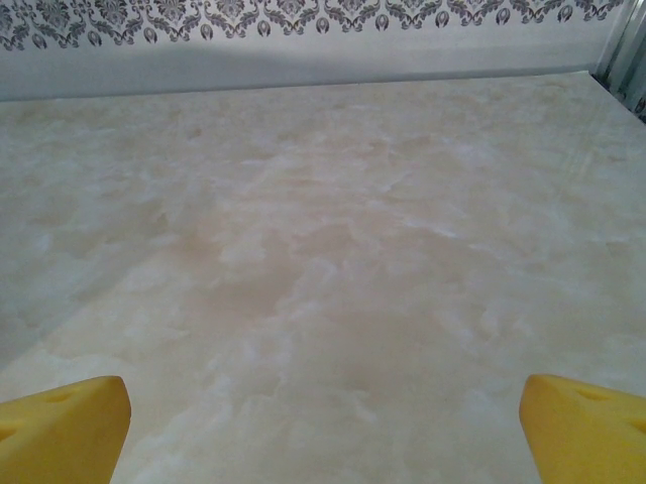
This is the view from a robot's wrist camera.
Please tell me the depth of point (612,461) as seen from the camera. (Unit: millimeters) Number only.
67
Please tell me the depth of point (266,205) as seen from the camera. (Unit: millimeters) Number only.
271
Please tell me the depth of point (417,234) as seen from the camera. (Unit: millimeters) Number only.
244
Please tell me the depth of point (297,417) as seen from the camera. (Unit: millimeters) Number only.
170
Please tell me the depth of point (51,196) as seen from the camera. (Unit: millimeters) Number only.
292
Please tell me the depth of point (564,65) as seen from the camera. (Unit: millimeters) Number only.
419
